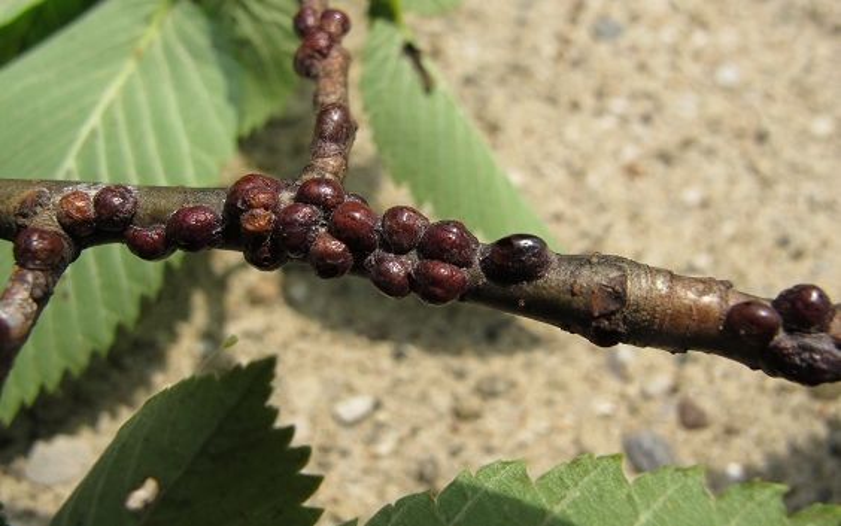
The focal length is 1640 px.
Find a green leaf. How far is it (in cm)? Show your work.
Location: (436, 142)
Edge pixels: (366, 45), (547, 239)
Size in the image = sqrt((547 - 366)^2 + (239 - 45)^2) = 265 px
Actual size: about 2.8 cm
Distance from the camera = focal length * actual size / size in the image = 1640 * 2.8 / 265 = 17.3 cm
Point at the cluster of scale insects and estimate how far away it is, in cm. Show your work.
Location: (297, 237)
Edge pixels: (24, 228), (547, 260)
Size in the image = sqrt((547 - 24)^2 + (260 - 228)^2) = 524 px
Actual size: about 4.0 cm
Distance from the camera = focal length * actual size / size in the image = 1640 * 4.0 / 524 = 12.5 cm
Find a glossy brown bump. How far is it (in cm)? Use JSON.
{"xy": [516, 260], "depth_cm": 12.2}
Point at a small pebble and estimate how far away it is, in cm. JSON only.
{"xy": [58, 461], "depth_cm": 16.8}
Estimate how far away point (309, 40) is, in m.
0.145
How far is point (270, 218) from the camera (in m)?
0.126
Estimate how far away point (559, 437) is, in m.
0.173
